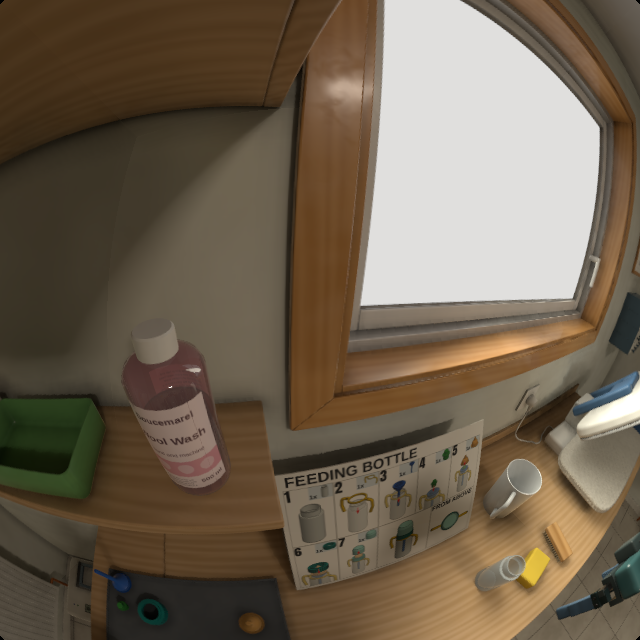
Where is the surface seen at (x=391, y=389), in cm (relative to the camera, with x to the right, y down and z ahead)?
(11.0, 10.7, 39.7)

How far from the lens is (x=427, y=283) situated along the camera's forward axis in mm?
493

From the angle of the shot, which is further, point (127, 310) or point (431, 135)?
point (431, 135)

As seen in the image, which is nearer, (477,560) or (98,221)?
(98,221)

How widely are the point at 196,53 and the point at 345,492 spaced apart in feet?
1.738

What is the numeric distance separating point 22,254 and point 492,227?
794mm

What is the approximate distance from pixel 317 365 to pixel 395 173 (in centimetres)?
32.0

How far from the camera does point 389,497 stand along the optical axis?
0.398 metres

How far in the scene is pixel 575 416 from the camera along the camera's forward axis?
0.628 m

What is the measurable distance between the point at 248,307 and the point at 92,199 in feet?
0.710

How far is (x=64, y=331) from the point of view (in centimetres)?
23.4

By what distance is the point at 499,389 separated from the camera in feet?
1.812

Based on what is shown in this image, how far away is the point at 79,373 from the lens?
0.263 m

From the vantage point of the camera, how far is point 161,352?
0.159m

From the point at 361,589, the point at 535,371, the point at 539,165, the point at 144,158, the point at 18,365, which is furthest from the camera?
the point at 535,371

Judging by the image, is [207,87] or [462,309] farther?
[462,309]

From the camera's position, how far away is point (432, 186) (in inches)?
15.90

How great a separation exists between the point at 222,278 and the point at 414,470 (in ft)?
1.437

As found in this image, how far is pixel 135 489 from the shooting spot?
7.90 inches

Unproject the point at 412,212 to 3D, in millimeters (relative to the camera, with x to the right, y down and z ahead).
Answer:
(157, -183, 418)

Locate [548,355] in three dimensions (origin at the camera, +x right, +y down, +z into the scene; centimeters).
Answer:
(62.2, 9.7, 54.9)

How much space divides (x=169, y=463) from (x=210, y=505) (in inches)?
2.69

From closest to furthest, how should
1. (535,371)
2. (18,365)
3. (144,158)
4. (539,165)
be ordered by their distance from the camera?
(144,158) < (18,365) < (539,165) < (535,371)
